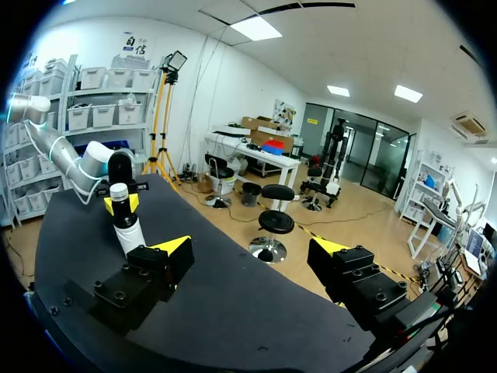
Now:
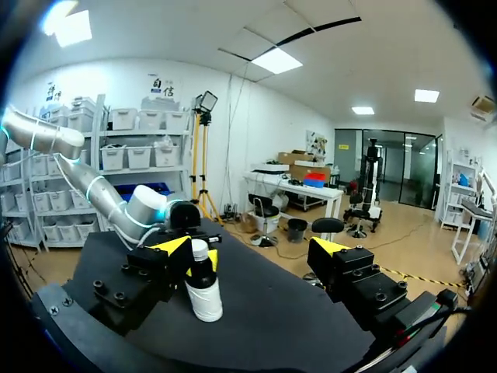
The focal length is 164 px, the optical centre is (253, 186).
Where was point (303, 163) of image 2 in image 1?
[266, 130]
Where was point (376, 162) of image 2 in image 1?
[340, 141]
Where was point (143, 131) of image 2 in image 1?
[109, 89]
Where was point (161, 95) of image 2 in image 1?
[133, 53]
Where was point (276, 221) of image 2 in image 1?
[231, 184]
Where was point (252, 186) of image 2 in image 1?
[212, 147]
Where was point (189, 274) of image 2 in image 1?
[112, 214]
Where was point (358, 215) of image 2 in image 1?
[314, 188]
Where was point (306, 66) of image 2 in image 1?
[286, 38]
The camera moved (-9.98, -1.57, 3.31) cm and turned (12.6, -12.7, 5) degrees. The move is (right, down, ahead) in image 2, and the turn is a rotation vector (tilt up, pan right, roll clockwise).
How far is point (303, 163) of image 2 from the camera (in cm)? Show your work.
Match in image 1: (266, 130)
Lens distortion: small
Without the rotation = (266, 130) rotated by (-12.6, 12.7, -5) degrees = (299, 164)
Disparity in x = 299 - 303 = -4 px, too small to triangulate
Depth by eye ≈ 301.8 cm
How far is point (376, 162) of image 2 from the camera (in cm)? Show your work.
Match in image 1: (340, 141)
Lens distortion: too large to triangulate
Depth by eye ≈ 219.8 cm
